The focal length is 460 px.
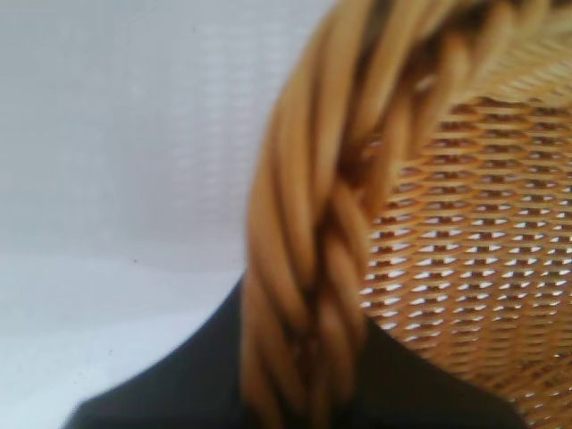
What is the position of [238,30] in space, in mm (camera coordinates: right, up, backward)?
(-20, 63, -169)

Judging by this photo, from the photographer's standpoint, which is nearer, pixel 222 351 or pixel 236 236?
pixel 222 351

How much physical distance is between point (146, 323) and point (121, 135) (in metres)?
0.084

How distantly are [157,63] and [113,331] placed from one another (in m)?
0.113

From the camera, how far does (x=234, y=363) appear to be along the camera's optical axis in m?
0.073

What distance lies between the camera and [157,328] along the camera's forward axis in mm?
205

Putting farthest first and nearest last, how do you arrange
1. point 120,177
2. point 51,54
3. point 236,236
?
point 236,236 → point 120,177 → point 51,54

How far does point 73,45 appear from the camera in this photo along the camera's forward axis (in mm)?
154

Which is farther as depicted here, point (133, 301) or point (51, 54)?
point (133, 301)

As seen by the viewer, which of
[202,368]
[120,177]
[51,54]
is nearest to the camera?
[202,368]

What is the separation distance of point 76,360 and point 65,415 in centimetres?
2.9

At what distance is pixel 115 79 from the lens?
0.162m

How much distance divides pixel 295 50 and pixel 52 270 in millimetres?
127

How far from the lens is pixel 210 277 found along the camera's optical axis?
0.669ft

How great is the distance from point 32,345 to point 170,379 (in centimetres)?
15.3

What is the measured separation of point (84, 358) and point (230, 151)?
109mm

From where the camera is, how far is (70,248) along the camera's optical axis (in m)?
0.179

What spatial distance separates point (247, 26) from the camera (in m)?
0.170

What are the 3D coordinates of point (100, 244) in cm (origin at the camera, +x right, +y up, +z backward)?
(-7.5, -1.6, -18.2)

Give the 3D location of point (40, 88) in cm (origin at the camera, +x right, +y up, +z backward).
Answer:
(-8.4, 3.8, -15.5)

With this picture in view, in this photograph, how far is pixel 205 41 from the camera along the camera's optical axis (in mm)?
167

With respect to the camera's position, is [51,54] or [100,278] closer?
[51,54]

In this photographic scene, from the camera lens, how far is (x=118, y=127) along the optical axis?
16.8 centimetres
